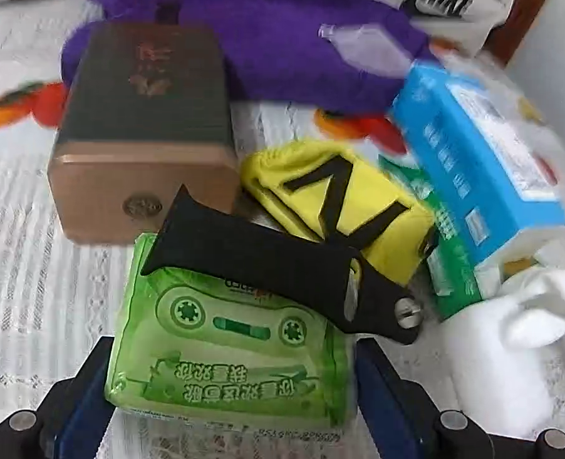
Q: Roughly how far is the spot at (261, 48) from the spot at (108, 89) in the actual scene (metres)?
A: roughly 0.200 m
Q: How far does the spot at (186, 51) sit from the spot at (109, 165) (metres)?
A: Approximately 0.089 m.
Q: Calculate the distance from the spot at (488, 111) to the spot at (115, 367). Use metres.
A: Close to 0.313 m.
Q: Report the depth value at the spot at (186, 51). Use metres.
A: Its depth is about 0.188 m.
Q: Could you check if the spot at (108, 89) is closer to the camera than 0.08 m? Write 1 for yes and 0 for no.
A: 0
Q: What's the range from the camera to the spot at (109, 165) (metres)?
A: Looks like 0.137 m.
Q: whats closer to the camera the spot at (115, 367) or the spot at (261, 48)
A: The spot at (115, 367), I think.
Q: How far is the spot at (322, 86) from me, looking through this camera (metres)?
A: 0.274 m or so.
